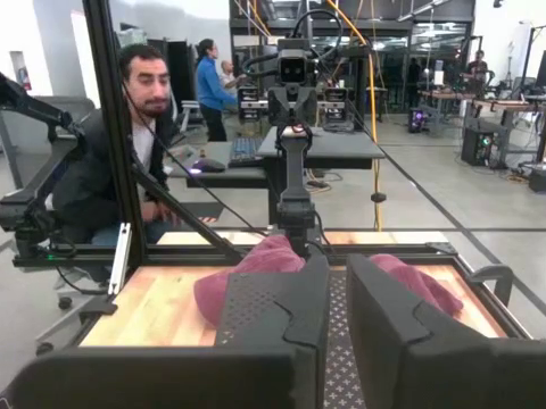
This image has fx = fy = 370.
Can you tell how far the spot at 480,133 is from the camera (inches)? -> 183.1 inches
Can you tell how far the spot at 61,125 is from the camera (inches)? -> 38.2 inches
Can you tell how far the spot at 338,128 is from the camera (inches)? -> 69.1 inches
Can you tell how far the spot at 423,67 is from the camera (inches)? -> 213.7 inches
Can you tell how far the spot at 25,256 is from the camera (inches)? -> 34.0 inches
